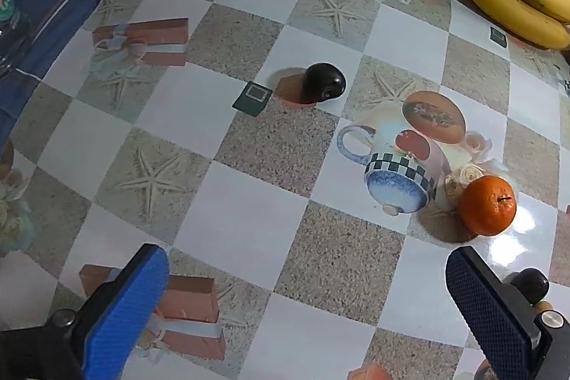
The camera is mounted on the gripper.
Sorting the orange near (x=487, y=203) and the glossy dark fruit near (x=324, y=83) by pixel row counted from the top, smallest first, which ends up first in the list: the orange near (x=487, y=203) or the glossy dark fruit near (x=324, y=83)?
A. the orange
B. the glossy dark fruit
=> B.
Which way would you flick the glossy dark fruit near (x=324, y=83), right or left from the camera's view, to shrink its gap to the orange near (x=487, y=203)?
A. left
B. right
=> B.
